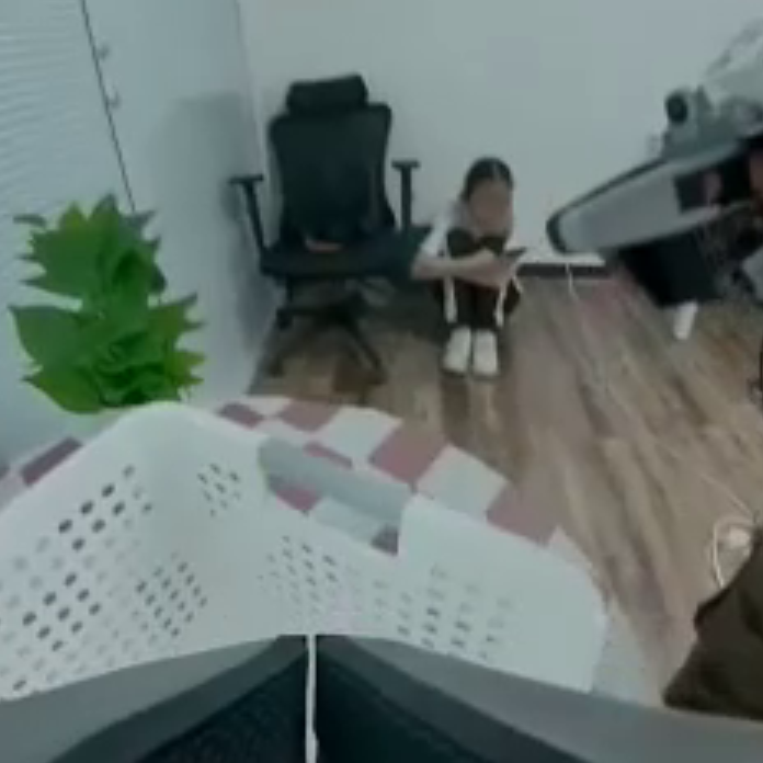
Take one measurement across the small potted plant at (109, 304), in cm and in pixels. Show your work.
Real span ~ 15.2 cm
Edge pixels: (14, 324), (163, 294)
Span in the image = sqrt((163 - 14)**2 + (324 - 294)**2) = 152 px
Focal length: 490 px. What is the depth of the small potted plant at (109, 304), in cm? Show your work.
Distance = focal length * real span / span in the image = 490 * 15.2 / 152 = 49.0 cm
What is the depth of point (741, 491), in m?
1.26
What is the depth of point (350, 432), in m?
0.57
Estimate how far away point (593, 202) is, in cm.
21.7
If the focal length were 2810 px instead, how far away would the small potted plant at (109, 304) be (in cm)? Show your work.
Distance = focal length * real span / span in the image = 2810 * 15.2 / 152 = 281.0 cm
